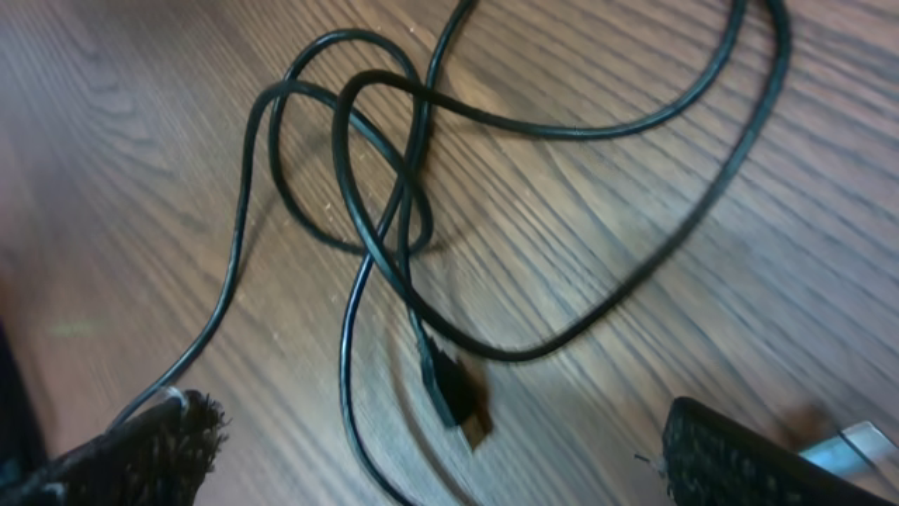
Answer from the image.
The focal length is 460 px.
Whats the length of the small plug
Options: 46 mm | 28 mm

46 mm

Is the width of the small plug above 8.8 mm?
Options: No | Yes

Yes

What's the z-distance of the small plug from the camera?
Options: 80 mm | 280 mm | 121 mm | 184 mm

184 mm

